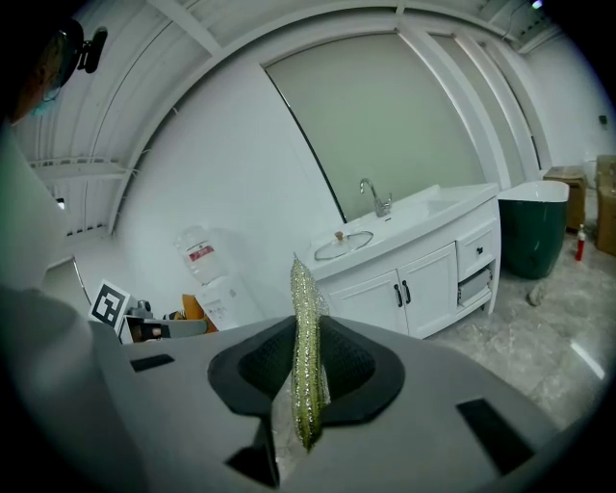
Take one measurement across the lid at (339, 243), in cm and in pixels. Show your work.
Physical span ≈ 31.3 cm
Endpoints: (315, 254), (369, 232)
Span in the image = √((369 − 315)² + (254 − 232)²) = 58 px
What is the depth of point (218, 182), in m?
1.035
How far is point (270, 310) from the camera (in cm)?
128.0
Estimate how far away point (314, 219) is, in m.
0.998
